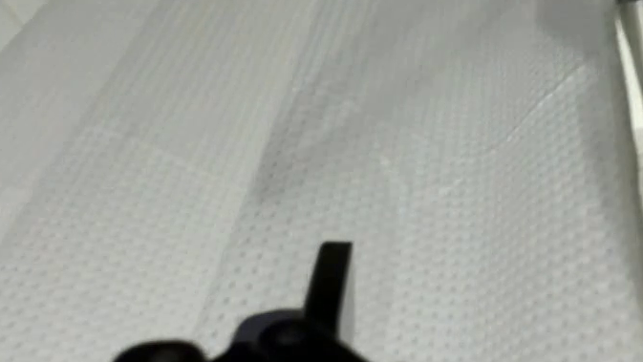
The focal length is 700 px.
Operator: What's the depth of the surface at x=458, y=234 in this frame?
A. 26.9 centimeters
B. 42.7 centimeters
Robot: B.
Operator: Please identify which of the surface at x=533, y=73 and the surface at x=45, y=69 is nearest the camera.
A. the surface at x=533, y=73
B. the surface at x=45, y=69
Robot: A.
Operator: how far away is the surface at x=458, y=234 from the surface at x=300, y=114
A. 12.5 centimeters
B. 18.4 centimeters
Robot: A.
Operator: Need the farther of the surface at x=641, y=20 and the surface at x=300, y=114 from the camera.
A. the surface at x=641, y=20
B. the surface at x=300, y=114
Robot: A.
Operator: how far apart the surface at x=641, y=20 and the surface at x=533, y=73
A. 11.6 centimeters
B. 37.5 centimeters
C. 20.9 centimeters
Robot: C.
